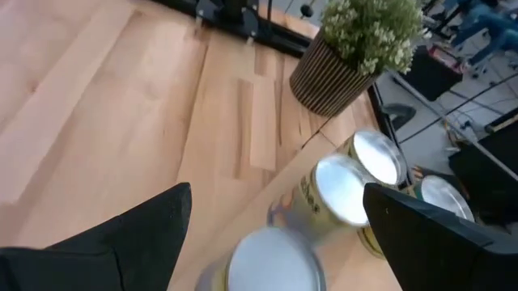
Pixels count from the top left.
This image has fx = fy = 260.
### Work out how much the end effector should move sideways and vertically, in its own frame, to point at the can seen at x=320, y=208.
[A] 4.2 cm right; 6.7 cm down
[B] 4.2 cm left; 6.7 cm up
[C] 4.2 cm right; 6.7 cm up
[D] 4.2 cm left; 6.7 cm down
A

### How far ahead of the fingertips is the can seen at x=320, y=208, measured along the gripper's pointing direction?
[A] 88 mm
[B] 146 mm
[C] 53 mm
A

